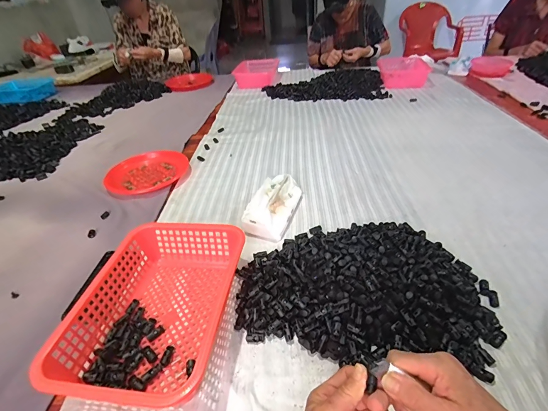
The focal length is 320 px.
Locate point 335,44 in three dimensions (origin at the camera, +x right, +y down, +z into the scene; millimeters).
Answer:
(333, -869, 1705)

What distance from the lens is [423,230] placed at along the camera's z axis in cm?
62.6

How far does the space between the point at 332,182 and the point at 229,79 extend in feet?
3.219

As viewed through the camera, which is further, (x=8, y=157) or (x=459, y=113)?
(x=459, y=113)

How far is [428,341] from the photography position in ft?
1.451

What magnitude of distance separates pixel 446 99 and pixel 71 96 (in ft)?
5.500

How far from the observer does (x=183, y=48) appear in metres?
1.657

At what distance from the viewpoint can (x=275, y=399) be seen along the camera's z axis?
41.1 cm

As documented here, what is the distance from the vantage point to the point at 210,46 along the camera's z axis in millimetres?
2516

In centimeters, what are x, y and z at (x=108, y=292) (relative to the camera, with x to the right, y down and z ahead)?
(-26.3, 13.7, 50.2)

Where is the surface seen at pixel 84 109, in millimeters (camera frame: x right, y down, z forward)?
(-828, -421, 1383)

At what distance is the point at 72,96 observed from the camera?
1.523 meters

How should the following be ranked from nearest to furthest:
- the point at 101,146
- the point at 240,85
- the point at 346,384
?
the point at 346,384, the point at 101,146, the point at 240,85

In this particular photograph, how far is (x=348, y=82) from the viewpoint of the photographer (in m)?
1.335

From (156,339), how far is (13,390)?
213 millimetres

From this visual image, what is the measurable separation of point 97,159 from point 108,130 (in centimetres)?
25.7

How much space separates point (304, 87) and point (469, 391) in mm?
1244

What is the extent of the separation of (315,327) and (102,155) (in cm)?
89.5

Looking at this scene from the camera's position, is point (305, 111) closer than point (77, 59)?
Yes

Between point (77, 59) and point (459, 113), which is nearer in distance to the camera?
point (459, 113)

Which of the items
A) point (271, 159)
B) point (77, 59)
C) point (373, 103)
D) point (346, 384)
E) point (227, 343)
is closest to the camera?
point (346, 384)

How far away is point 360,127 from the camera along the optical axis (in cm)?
104.1

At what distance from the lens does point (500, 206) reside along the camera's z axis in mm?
685
